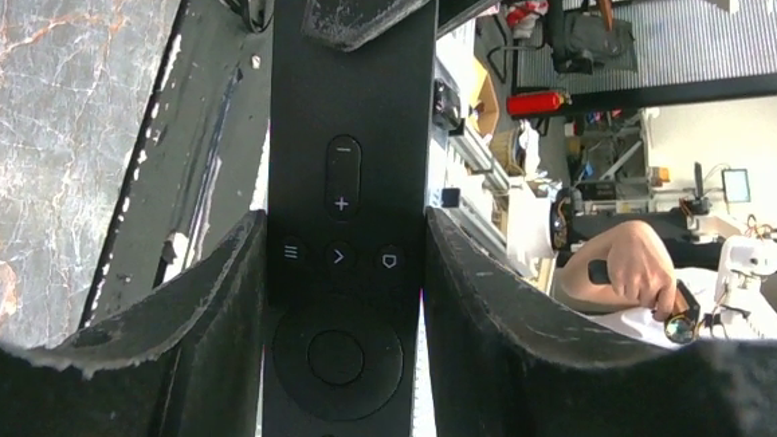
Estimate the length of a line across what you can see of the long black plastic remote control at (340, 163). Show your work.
Physical span: about 3.6 cm
Endpoints: (269, 160), (425, 167)
Span in pixels = sqrt((425 - 269)^2 + (167 - 160)^2) = 156 px
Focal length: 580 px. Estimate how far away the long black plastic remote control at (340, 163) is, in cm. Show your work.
Depth = focal length * physical span / span in pixels = 580 * 3.6 / 156 = 13.4 cm
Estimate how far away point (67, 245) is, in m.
0.329
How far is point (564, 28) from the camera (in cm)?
372.3
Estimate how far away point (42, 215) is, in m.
0.316
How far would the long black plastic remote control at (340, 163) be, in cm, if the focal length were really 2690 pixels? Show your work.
Depth = focal length * physical span / span in pixels = 2690 * 3.6 / 156 = 62.1 cm
